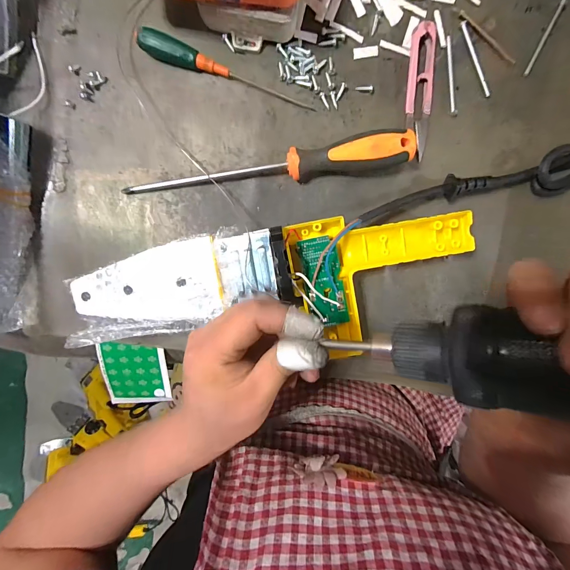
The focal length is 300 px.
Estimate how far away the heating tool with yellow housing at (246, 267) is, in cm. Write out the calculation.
Edge pixels: (92, 272), (471, 251)
True span across the line of sight ~ 31.1 cm
Span in the image = sqrt((471 - 92)**2 + (272 - 251)**2) = 380 px
Depth = focal length * true span / span in the image = 300 * 31.1 / 380 = 24.6 cm
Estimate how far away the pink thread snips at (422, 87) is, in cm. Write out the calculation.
Edge pixels: (427, 20), (417, 161)
True span across the line of sight ~ 11.9 cm
Span in the image = sqrt((427 - 417)**2 + (161 - 20)**2) = 141 px
Depth = focal length * true span / span in the image = 300 * 11.9 / 141 = 25.3 cm
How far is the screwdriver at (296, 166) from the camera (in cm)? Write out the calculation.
Edge pixels: (124, 193), (418, 138)
True span across the line of sight ~ 24.6 cm
Span in the image = sqrt((418 - 124)**2 + (193 - 138)**2) = 299 px
Depth = focal length * true span / span in the image = 300 * 24.6 / 299 = 24.7 cm
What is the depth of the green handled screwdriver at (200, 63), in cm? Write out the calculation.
Edge pixels: (142, 27), (311, 110)
True span across the line of sight ~ 15.3 cm
Span in the image = sqrt((311 - 142)**2 + (110 - 27)**2) = 188 px
Depth = focal length * true span / span in the image = 300 * 15.3 / 188 = 24.4 cm
